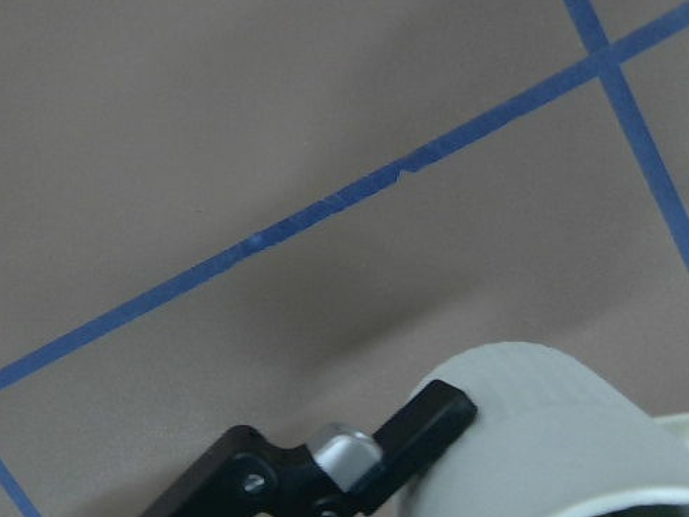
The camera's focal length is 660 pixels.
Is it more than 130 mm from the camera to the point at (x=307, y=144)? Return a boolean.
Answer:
true
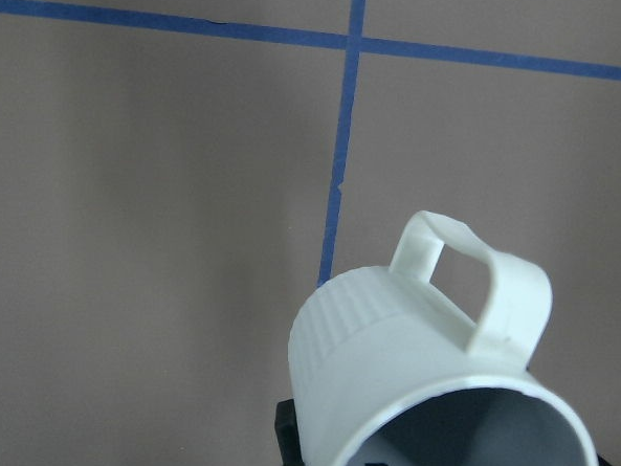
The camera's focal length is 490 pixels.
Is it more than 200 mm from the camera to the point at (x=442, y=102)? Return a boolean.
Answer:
true
